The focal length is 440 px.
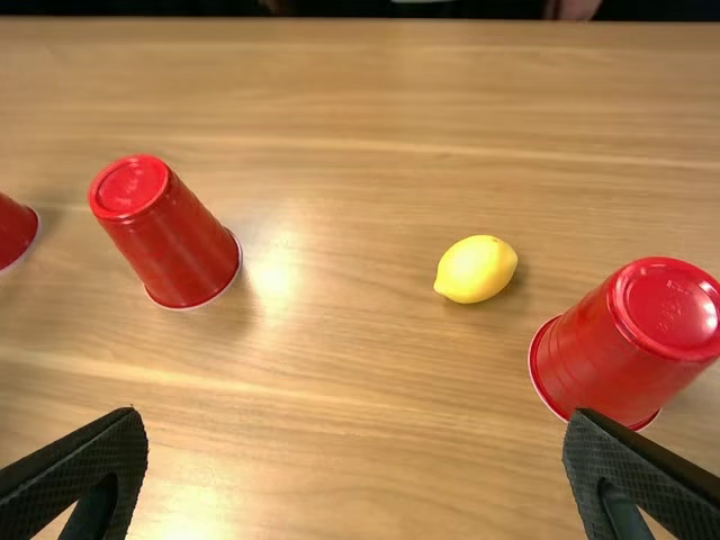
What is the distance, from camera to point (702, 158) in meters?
0.419

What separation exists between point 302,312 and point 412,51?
371mm

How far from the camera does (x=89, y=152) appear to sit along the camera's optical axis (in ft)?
1.687

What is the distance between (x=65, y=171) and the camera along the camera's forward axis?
1.645 feet

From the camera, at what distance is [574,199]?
0.410 meters

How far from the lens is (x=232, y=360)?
36.4 cm

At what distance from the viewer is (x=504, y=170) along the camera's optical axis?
1.430 ft

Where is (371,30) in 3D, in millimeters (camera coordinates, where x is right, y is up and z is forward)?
(25, 319, 574)

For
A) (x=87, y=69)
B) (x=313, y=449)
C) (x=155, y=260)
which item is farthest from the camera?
(x=87, y=69)

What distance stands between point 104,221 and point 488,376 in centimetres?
30.9

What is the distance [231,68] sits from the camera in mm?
567

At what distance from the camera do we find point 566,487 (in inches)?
11.54

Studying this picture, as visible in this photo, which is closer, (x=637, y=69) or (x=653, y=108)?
(x=653, y=108)

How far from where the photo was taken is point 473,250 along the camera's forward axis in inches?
13.29

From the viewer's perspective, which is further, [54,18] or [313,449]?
[54,18]

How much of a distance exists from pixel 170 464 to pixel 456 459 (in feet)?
0.698

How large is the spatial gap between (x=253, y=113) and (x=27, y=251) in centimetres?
28.5

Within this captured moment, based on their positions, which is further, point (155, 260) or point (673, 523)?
point (155, 260)

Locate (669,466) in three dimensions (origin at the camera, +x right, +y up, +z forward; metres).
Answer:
(0.048, -0.029, 0.065)

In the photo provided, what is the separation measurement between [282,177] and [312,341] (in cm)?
18.9

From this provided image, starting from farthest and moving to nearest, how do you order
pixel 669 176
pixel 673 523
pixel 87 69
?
pixel 87 69, pixel 669 176, pixel 673 523

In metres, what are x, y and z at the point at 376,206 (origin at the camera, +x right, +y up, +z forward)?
(0.023, 0.064, 0.430)

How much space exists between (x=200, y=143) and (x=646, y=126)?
481mm
